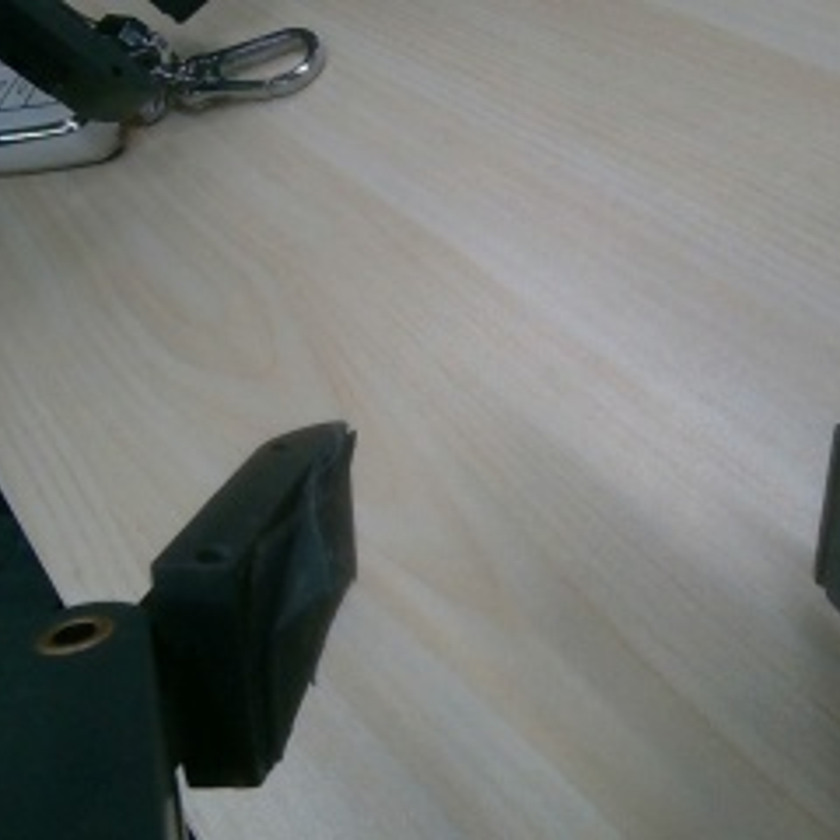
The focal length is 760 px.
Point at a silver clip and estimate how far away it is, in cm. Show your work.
Pixel: (201, 78)
Edges: (172, 96), (320, 52)
Span in pixels = √((320 - 172)² + (96 - 52)²) = 154 px
Real span ≈ 4.5 cm
Depth = focal length · real span / span in pixels = 760 · 4.5 / 154 = 22.2 cm
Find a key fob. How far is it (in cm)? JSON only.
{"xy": [5, 131], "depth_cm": 21.4}
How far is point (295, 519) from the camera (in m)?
0.079
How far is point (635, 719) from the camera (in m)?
0.121
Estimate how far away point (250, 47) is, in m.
0.219
